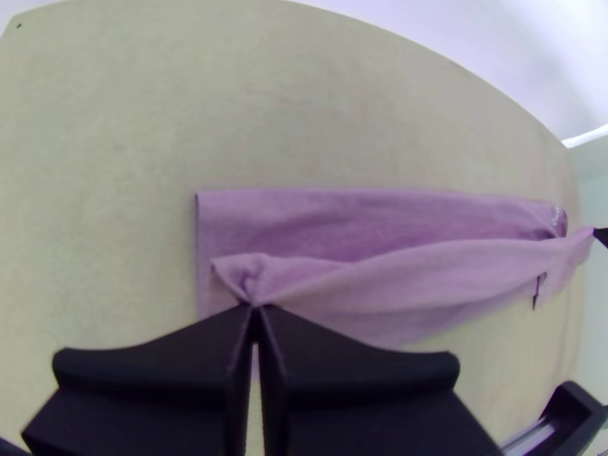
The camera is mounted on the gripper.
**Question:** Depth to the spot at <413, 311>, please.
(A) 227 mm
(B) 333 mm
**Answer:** (A)

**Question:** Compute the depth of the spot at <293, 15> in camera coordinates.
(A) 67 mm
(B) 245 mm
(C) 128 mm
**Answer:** (B)

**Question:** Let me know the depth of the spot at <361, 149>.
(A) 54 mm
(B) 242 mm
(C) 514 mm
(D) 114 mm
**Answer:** (B)

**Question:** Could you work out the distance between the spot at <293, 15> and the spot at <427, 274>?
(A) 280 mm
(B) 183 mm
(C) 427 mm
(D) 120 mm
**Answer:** (A)

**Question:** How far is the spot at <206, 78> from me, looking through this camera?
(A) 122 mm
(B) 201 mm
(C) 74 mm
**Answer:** (B)

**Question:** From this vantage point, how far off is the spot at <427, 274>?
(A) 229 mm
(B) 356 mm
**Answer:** (A)

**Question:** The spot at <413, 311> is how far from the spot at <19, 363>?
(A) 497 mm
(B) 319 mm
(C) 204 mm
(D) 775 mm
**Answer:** (B)

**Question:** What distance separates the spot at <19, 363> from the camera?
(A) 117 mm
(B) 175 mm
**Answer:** (A)

